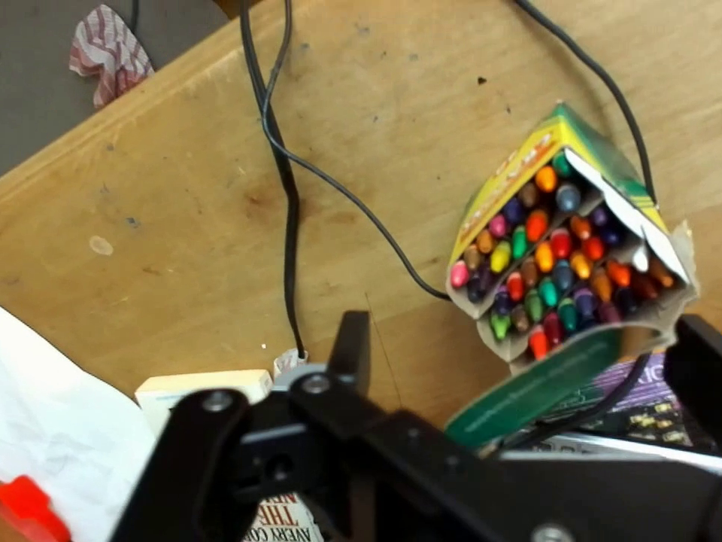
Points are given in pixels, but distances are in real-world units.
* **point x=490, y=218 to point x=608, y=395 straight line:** 11 cm.
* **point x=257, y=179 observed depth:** 34 cm.
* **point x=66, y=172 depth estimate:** 38 cm.
